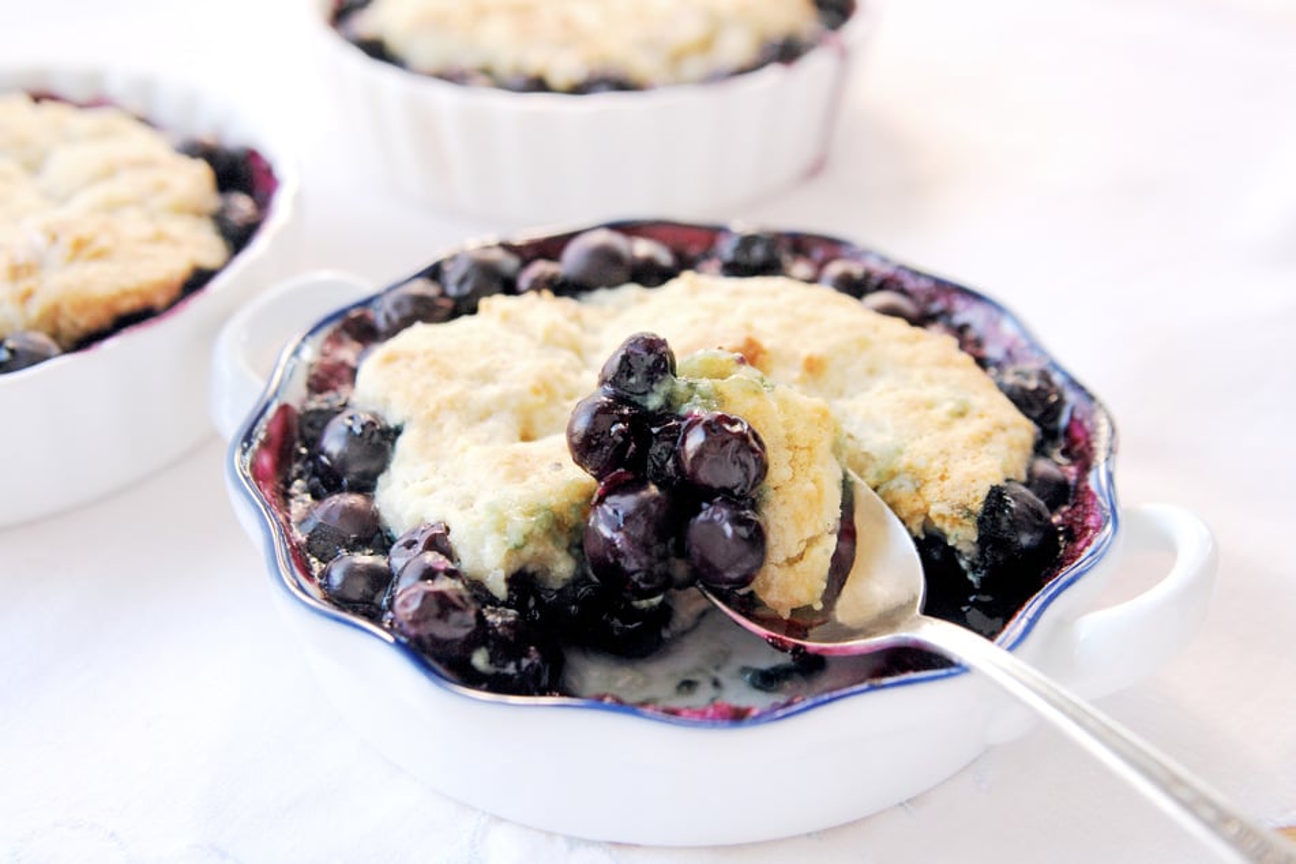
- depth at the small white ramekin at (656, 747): 9.6 in
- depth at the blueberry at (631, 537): 10.0 in
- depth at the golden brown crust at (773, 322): 12.1 in
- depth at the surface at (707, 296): 12.4 in
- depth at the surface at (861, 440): 11.4 in
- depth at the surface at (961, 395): 11.7 in
